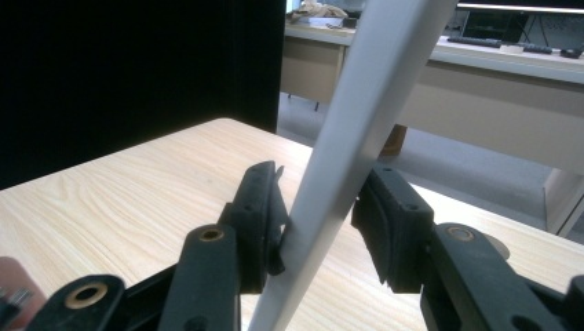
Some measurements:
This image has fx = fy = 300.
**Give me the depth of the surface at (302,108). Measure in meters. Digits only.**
2.891

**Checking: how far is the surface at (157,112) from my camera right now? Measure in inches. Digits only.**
40.4

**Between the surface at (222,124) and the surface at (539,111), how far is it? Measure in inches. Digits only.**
52.9

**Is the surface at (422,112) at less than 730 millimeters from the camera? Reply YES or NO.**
NO.

